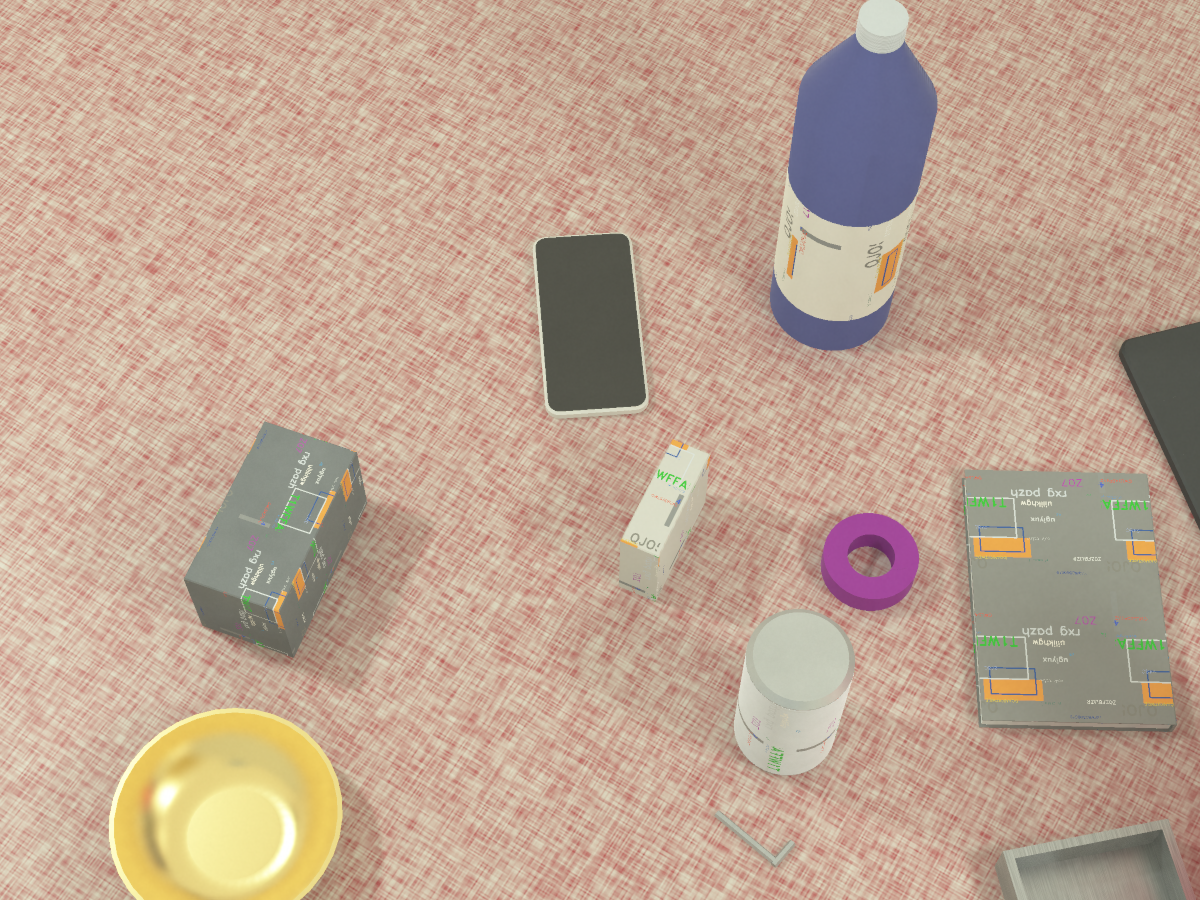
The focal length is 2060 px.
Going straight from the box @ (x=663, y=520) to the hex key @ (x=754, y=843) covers 0.2 m.
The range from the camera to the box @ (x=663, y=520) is 1.3 m.
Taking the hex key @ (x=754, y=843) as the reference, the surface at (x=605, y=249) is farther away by 0.2 m.
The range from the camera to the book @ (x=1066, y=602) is 1.4 m.
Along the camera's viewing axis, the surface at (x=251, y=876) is 1.3 m out.
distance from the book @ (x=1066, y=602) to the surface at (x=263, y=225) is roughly 0.6 m
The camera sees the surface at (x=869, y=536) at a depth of 1.4 m.
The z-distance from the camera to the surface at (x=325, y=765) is 1.3 m.
